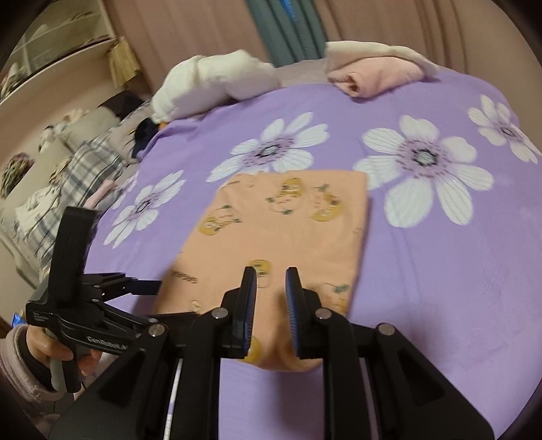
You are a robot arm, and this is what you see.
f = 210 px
measured depth of pixel (x=239, y=61) - 42.0 cm.
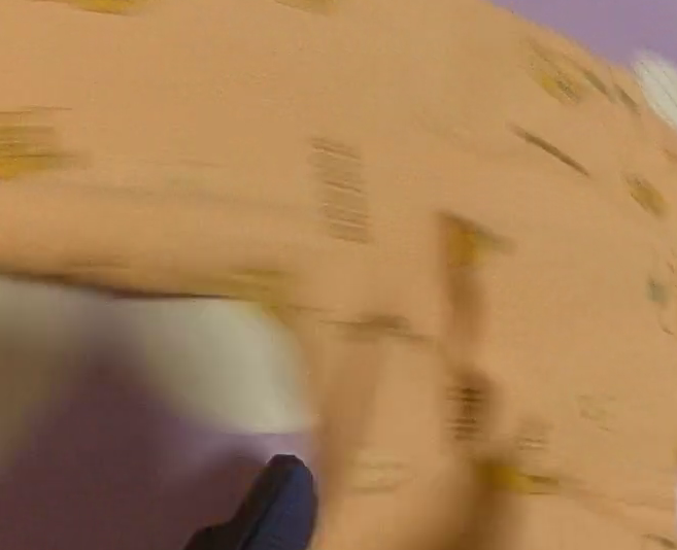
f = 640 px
measured depth of pixel (x=364, y=424) - 14.8 cm.
